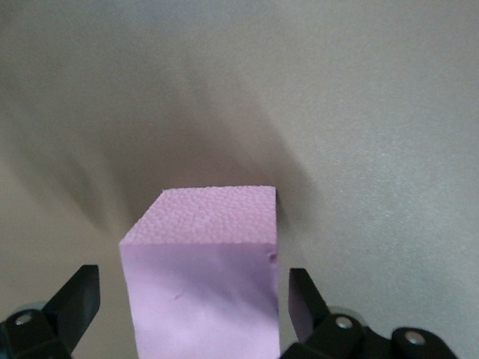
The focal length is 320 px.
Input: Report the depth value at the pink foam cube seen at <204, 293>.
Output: I'd say 123 millimeters.
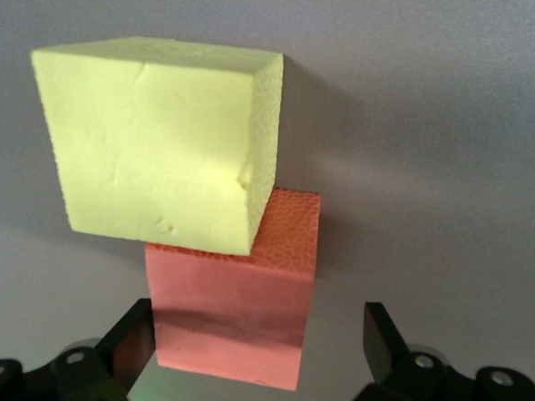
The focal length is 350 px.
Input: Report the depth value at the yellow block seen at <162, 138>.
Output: I'd say 100 millimeters.
